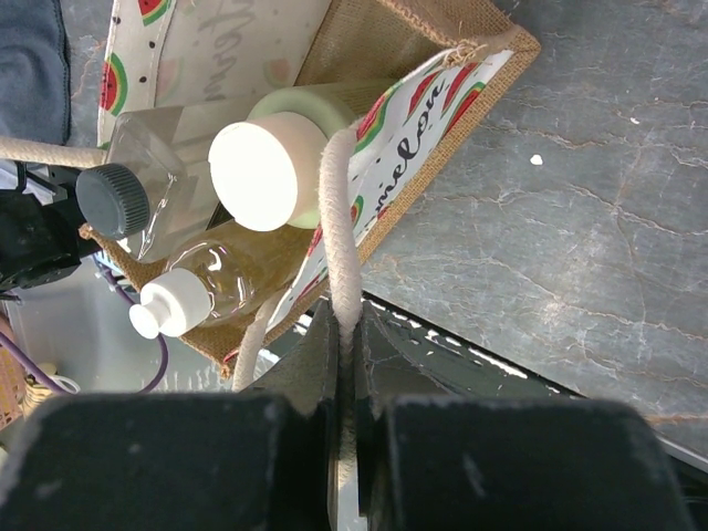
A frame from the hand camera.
The camera's distance to pixel <624, 102> comes out to 24.2 cm.
Between pixel <0, 398> and pixel <177, 351>, the one lying at greater depth is pixel <0, 398>.
The photo places pixel <470, 511> at a depth of 2.9 cm.
Looking through the camera, pixel <678, 423> is about 29.9 cm away.
The distance between the lens and pixel <478, 170> is 29.3 cm.
